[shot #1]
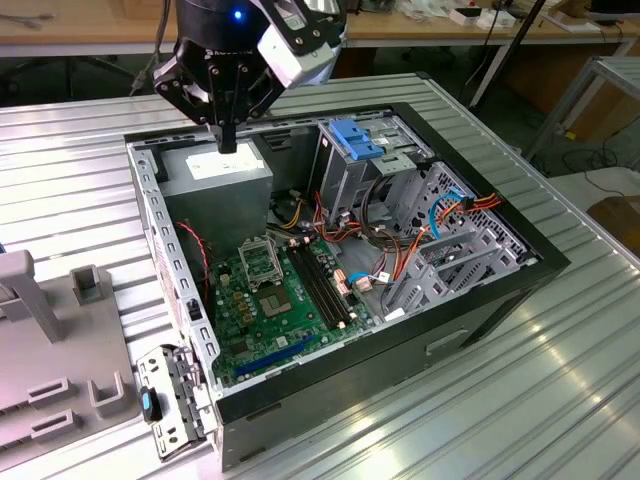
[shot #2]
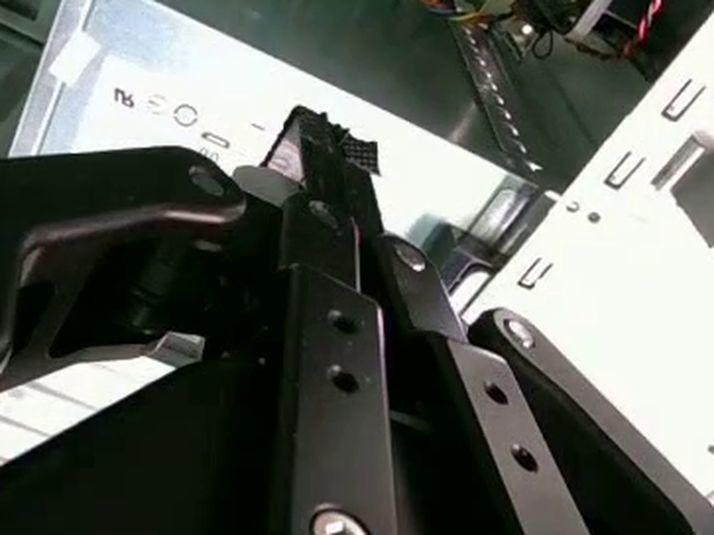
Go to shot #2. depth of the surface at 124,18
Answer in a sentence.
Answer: Looking through the camera, the surface at 124,18 is about 19.0cm away.
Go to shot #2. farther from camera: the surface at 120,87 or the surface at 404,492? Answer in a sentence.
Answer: Between the surface at 120,87 and the surface at 404,492, the one lying at greater depth is the surface at 120,87.
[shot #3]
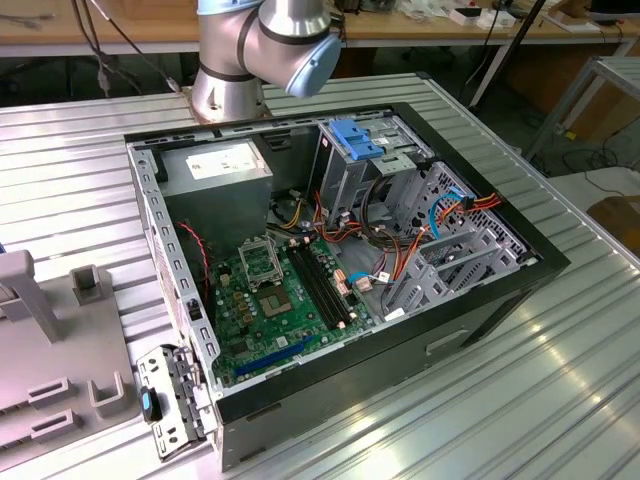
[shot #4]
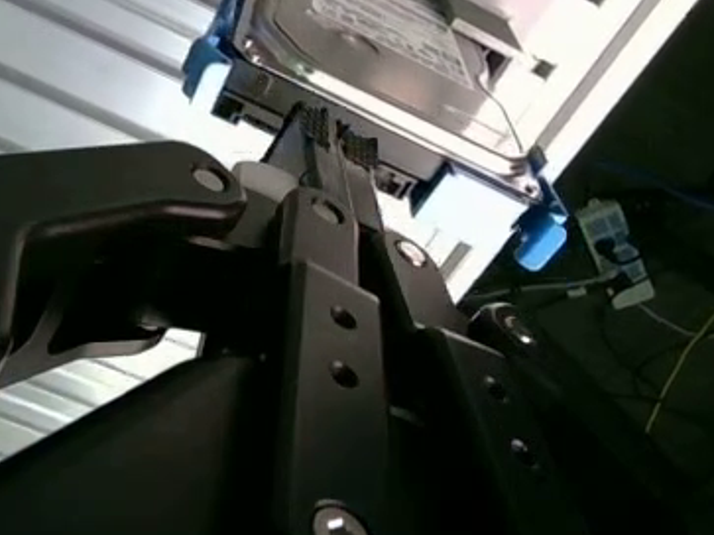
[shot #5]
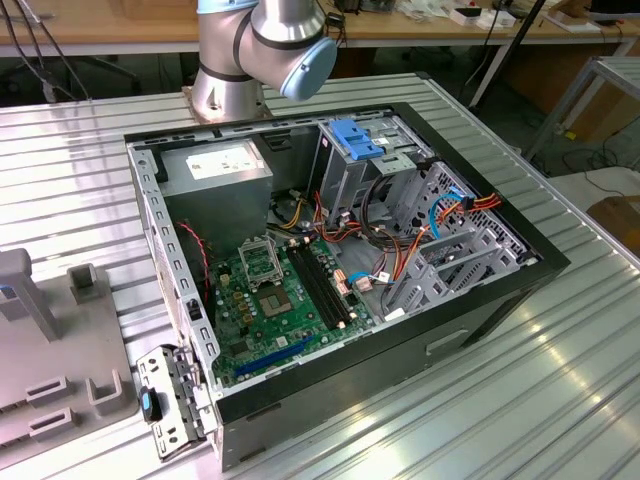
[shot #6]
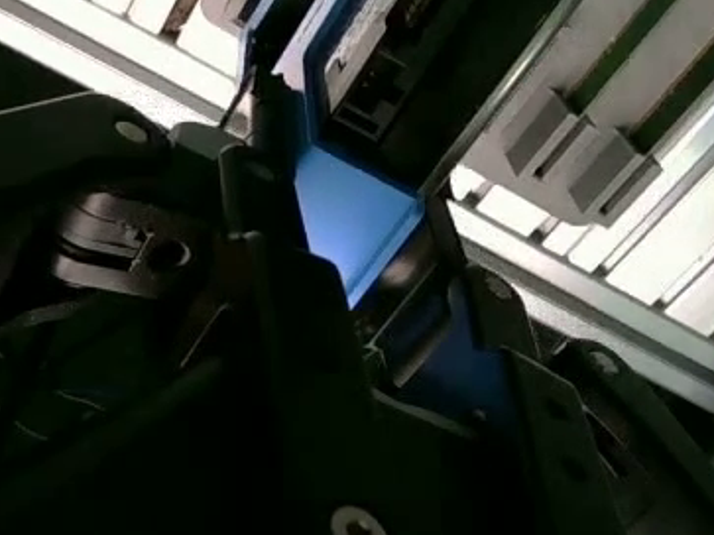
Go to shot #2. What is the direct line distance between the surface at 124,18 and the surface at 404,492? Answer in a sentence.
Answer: The distance from the surface at 124,18 to the surface at 404,492 is 15.1cm.
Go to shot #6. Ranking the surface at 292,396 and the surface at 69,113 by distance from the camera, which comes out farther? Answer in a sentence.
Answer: Comparing how far the surface at 292,396 and the surface at 69,113 are from the camera, the farther is the surface at 69,113.
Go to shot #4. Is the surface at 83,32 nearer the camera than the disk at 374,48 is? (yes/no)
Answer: no
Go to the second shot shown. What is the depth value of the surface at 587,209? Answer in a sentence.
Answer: The z-distance from the camera to the surface at 587,209 is 21.2cm.
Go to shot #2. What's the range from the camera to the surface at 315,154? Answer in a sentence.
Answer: Looking through the camera, the surface at 315,154 is about 14.8cm away.
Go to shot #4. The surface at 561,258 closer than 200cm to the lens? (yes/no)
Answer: yes
